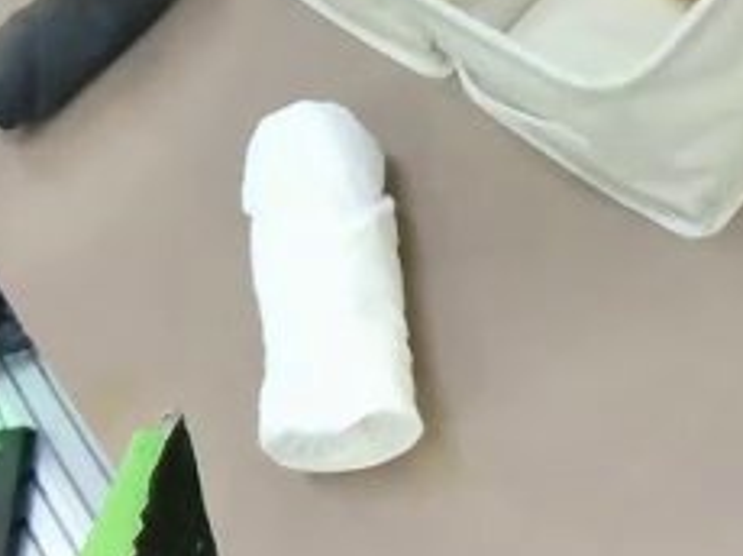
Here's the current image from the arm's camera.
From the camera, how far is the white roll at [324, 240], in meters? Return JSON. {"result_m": 0.628}
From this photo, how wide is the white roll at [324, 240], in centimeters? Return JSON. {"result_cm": 8.0}
